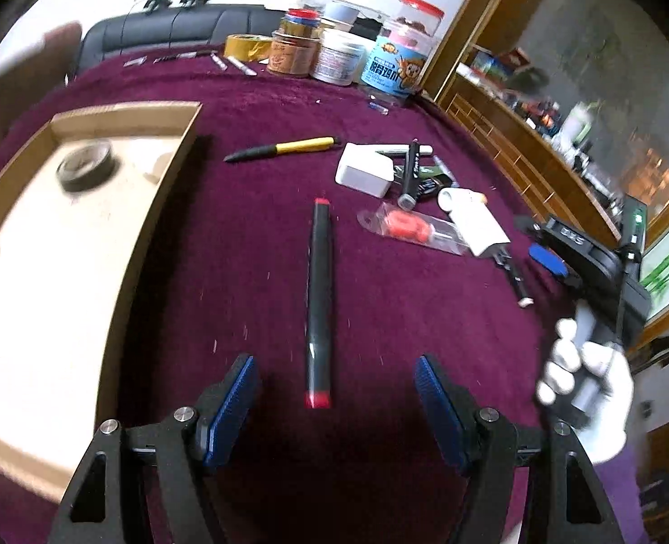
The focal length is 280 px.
From this vantage point, how far off is the spot at (202, 284) in mm? Roughly is fine. Write numbers in words.
Answer:
One hundred fifty-one millimetres.
Calculate the distance from the spot at (202, 284) to the spot at (260, 456). Measure in mm. Roughly is fine. Write numbers in words.
Answer:
One hundred two millimetres.
Need the farther of the spot at (233, 344) and the spot at (481, 316) from the camera.
Answer:
The spot at (481, 316).
From the camera's point of view, which is nearer: the spot at (412, 134) or the spot at (294, 256)?
Answer:
The spot at (294, 256).
The spot at (260, 456) closer than the spot at (528, 378)? Reply YES or NO.
Answer:
YES.
Calculate the distance from the spot at (528, 378) to the spot at (481, 316). Measure in mm. Roughly is fine. Write numbers in words.
Answer:
Seventy-eight millimetres.
